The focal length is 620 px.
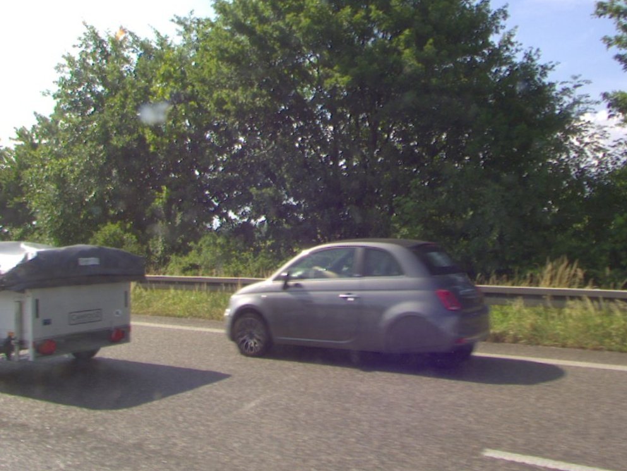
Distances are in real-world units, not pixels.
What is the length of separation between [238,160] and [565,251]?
13.3m

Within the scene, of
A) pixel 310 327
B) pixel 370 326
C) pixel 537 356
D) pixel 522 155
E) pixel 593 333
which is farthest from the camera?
pixel 522 155

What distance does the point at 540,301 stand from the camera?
9.83 metres

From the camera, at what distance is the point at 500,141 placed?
13728 mm

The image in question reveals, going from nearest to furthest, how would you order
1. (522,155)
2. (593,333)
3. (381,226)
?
(593,333) → (522,155) → (381,226)

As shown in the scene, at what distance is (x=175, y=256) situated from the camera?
18.2 metres

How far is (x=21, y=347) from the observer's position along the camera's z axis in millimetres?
6544

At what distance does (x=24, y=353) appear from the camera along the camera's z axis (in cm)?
701

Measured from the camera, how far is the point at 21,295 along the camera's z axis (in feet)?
20.9

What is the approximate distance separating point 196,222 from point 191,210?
126 centimetres

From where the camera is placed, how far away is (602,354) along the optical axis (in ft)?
27.5

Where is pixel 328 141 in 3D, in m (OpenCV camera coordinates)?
(0.39, -2.40, 16.60)

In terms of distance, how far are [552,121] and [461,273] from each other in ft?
26.4

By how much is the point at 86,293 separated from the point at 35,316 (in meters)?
0.55

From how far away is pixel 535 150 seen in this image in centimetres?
1329

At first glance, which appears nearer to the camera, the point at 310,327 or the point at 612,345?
the point at 310,327

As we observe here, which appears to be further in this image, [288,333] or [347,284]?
[288,333]

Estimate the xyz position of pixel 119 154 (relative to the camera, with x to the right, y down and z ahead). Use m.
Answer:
(-6.62, -2.64, 21.06)

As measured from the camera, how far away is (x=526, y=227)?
13.9 meters

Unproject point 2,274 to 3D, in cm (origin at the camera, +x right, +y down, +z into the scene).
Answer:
(-312, 37, 618)

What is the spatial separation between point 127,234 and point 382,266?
14242 mm

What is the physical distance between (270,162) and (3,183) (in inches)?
655
